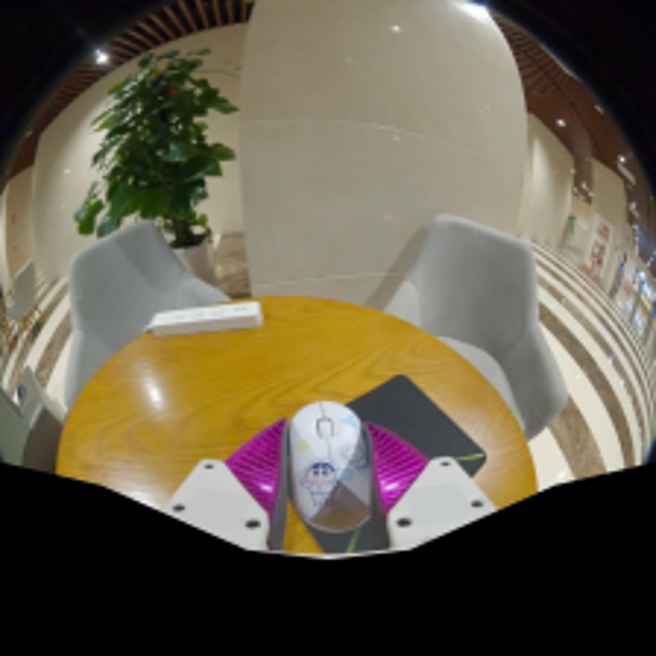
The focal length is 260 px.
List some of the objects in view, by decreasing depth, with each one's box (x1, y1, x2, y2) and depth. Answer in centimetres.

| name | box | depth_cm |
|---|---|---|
| gray chair | [384, 214, 568, 439] | 88.0 |
| white power strip | [144, 302, 264, 337] | 45.4 |
| black mouse pad | [308, 375, 486, 554] | 34.9 |

